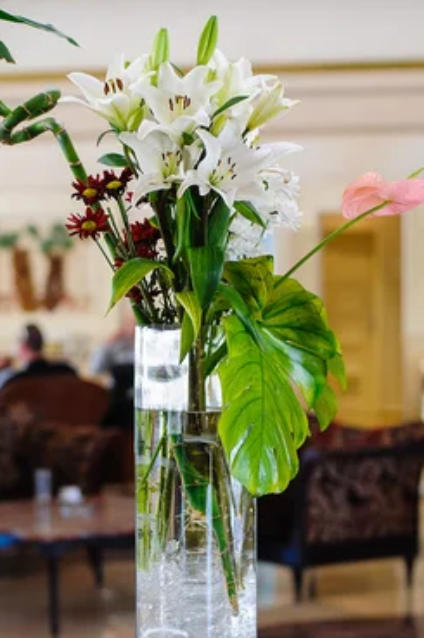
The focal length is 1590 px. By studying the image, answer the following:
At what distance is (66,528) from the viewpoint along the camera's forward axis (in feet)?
21.2

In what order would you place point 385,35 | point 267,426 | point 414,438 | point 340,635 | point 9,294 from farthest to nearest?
point 9,294 → point 385,35 → point 414,438 → point 340,635 → point 267,426

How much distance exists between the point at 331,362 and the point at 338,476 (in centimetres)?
532

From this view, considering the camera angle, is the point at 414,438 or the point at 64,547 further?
the point at 414,438

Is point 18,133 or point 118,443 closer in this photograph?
point 18,133

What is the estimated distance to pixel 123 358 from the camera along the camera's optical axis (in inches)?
432

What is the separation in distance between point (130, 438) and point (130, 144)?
6.60 m

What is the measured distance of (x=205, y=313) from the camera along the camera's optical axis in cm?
182

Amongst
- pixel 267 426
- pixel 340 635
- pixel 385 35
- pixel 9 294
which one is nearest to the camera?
pixel 267 426

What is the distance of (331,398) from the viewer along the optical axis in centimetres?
192

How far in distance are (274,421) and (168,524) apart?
18 centimetres

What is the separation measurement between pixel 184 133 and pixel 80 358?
14089mm

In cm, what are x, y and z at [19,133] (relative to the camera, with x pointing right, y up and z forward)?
(-23, 22, 189)

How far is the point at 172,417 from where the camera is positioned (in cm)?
183

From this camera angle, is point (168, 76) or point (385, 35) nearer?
point (168, 76)

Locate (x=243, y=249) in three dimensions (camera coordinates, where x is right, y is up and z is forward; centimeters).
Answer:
(4, 8, 187)

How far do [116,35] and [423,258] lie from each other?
405 cm

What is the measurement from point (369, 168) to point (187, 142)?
13.8 m

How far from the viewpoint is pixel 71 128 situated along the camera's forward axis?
14.5 m

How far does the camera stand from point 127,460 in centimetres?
824

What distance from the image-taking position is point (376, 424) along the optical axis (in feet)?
52.7

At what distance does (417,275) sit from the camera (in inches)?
609

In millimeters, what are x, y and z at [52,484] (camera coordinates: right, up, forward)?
(-795, -830, 7901)
